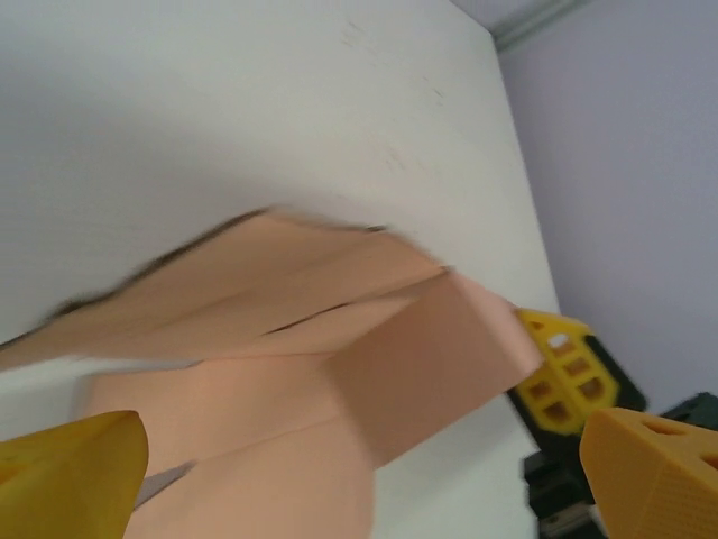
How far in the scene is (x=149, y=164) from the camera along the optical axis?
250 millimetres

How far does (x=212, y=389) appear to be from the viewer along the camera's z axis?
0.248 m

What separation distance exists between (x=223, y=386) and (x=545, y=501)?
6.87 inches

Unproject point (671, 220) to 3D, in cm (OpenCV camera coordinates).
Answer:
(44.1, -6.8, 60.8)

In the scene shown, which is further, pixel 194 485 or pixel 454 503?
pixel 454 503

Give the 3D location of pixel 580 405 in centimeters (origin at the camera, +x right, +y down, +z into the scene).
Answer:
(9.1, 5.5, 17.6)

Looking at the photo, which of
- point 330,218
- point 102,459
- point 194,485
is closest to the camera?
point 102,459

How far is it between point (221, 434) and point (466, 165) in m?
0.430

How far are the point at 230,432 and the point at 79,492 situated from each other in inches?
7.33

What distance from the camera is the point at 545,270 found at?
2.190 ft

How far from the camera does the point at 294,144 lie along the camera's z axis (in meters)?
0.339

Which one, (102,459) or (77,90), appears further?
(77,90)

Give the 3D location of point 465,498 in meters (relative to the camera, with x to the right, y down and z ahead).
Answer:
(0.099, 0.206, 0.394)

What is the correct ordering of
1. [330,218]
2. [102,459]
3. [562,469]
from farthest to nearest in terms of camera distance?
1. [330,218]
2. [562,469]
3. [102,459]

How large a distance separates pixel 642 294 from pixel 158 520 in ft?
2.194

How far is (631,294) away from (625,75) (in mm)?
321

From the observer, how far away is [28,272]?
0.197 metres

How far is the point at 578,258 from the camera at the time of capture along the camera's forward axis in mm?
687

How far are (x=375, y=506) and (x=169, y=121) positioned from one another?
294mm

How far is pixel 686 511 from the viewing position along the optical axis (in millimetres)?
65

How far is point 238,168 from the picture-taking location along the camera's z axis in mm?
295

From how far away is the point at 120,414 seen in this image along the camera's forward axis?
0.293ft

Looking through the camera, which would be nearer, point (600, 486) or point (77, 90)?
point (600, 486)
